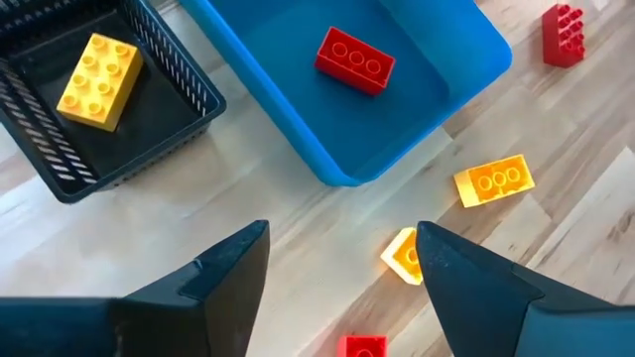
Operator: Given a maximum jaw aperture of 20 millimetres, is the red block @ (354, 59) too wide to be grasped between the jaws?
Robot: yes
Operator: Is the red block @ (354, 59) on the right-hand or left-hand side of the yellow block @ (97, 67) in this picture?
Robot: right
